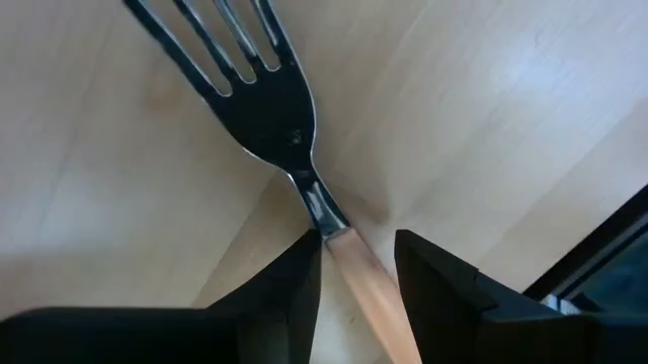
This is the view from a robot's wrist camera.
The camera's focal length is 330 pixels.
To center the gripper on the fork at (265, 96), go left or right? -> left
